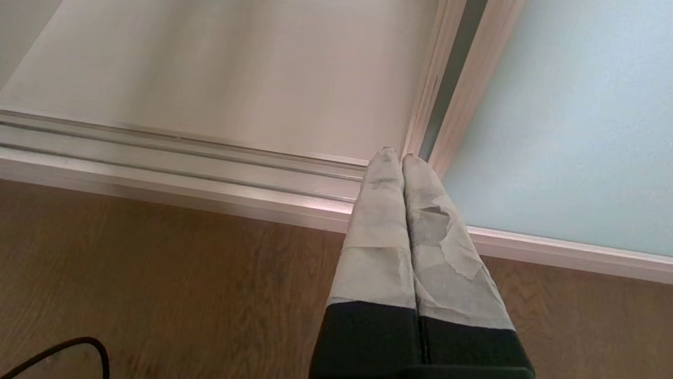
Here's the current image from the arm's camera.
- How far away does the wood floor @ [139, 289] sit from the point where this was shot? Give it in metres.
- I'd say 0.631 m.
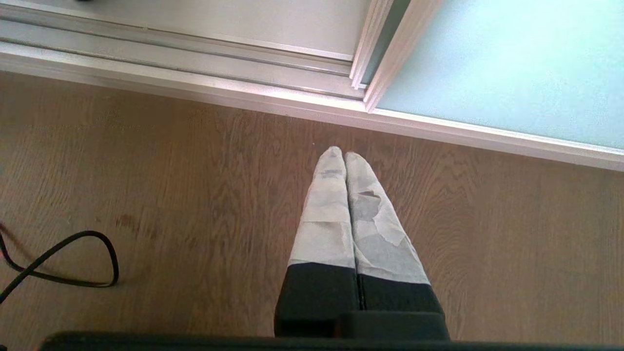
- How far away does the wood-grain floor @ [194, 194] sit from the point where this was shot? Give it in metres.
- I'd say 0.553 m.
